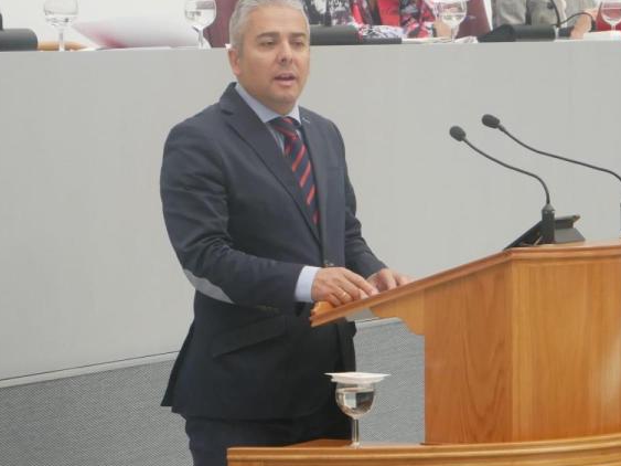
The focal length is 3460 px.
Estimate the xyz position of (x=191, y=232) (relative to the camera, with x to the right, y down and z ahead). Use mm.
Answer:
(-195, -1, 5669)

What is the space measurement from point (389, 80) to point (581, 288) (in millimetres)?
3315

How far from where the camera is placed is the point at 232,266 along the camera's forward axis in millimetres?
5592

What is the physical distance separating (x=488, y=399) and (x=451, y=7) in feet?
12.6

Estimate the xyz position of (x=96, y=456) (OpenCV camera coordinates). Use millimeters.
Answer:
(-461, 481, 7449)

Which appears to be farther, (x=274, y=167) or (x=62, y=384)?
(x=62, y=384)

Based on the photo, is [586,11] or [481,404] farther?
[586,11]

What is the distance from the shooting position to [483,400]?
5.38 metres

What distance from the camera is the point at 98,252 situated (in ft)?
24.5

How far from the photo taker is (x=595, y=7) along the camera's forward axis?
38.7 ft

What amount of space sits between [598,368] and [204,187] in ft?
2.46

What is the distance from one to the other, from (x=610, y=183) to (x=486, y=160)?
81cm

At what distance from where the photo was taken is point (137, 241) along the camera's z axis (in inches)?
300

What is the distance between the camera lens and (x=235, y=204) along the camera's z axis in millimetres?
5800

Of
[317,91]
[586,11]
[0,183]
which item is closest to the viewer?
[0,183]

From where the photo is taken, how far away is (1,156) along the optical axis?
7096mm

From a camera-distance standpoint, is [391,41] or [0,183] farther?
[391,41]

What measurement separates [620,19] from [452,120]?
1.21 metres

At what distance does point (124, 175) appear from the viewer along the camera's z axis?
7584 mm

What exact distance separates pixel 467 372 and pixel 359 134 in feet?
10.4

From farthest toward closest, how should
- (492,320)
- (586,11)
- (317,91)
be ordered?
(586,11), (317,91), (492,320)

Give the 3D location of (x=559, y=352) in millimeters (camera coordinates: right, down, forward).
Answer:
(386, 185, 5375)

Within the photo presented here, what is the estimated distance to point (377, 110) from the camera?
28.3 feet
